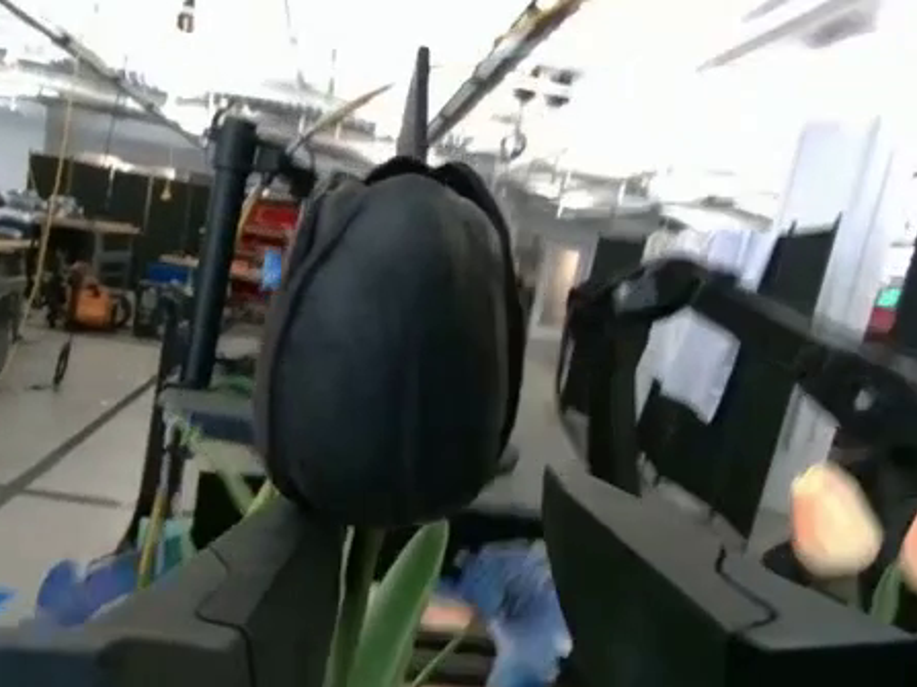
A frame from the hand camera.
(1) How far do the fingertips need to slide left or right to match up with the black tulip bud at (390, 337)?
Solution: 0.9cm to the left.
